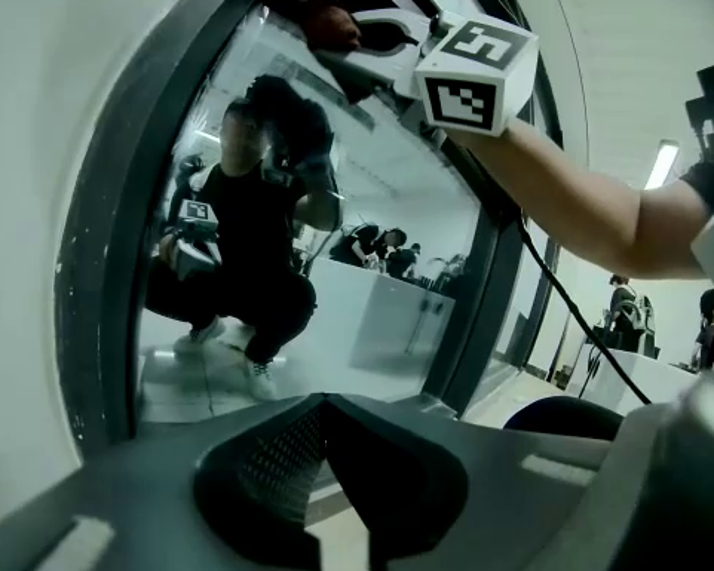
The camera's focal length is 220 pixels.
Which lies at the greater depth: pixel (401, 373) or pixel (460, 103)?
pixel (401, 373)

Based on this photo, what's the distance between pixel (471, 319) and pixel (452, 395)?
29.4cm

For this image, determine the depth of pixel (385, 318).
134.8cm

